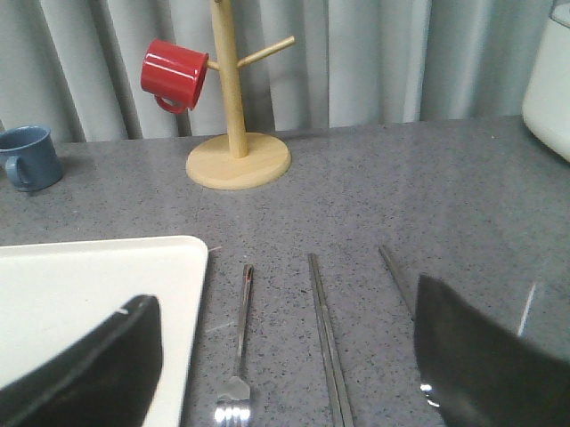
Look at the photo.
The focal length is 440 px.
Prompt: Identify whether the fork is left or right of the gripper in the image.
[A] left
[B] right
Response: [A]

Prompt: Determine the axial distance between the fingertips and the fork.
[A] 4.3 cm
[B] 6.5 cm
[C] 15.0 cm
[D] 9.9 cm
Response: [C]

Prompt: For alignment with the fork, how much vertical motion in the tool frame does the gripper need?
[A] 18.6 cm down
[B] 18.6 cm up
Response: [A]

